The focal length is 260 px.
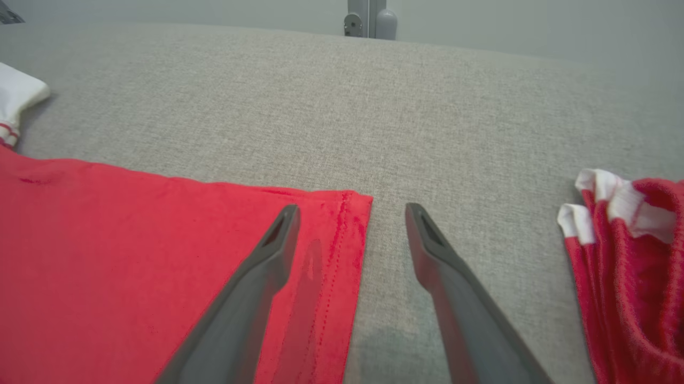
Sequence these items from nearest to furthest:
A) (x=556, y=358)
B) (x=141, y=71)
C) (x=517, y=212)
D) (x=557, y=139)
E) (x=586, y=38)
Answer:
(x=556, y=358), (x=517, y=212), (x=557, y=139), (x=141, y=71), (x=586, y=38)

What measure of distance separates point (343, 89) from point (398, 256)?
5.22 inches

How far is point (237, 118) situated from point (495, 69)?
20.9 cm

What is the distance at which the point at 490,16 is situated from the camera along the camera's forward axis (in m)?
0.449

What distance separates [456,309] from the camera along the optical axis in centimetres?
6.7

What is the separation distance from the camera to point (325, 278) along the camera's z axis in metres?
0.129

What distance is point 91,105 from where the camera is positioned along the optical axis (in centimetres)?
20.5

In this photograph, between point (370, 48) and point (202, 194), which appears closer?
point (202, 194)

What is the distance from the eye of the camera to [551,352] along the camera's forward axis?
11.2 centimetres

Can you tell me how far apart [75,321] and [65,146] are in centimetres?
13.4

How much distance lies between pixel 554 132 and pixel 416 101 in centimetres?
9.4

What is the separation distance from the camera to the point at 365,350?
116mm

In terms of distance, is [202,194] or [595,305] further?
[202,194]

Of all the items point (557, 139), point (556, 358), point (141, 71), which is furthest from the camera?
point (141, 71)

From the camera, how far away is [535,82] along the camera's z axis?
0.670ft

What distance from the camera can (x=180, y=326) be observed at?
0.121 meters

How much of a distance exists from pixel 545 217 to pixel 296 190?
14.0 cm

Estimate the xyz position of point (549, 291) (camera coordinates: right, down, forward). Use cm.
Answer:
(10.0, 4.9, 12.4)

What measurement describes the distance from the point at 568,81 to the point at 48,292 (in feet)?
1.219

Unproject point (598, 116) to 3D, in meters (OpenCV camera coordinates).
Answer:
(0.185, -0.054, 0.182)

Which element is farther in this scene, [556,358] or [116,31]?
[116,31]

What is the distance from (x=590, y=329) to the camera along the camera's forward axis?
0.372 ft

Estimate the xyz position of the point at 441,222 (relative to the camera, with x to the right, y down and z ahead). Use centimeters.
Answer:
(5.4, 1.7, 14.3)
